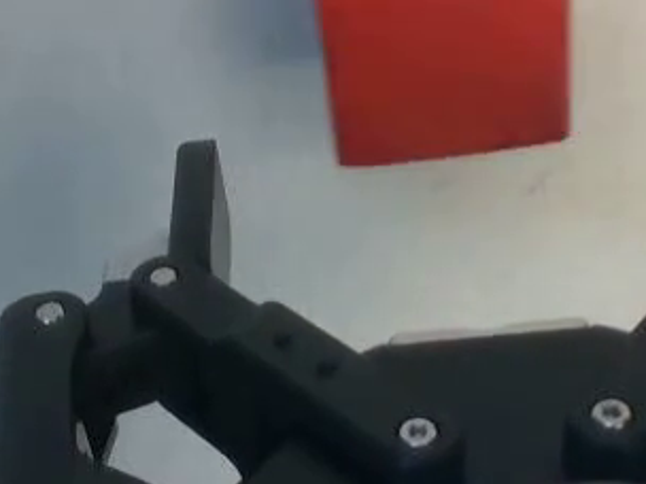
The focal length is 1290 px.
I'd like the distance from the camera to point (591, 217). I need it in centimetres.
The camera is separated from point (591, 217) by 35.2 cm.
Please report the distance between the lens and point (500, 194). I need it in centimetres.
From the lens, point (500, 194) is about 34.7 cm away.
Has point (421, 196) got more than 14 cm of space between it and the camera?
yes
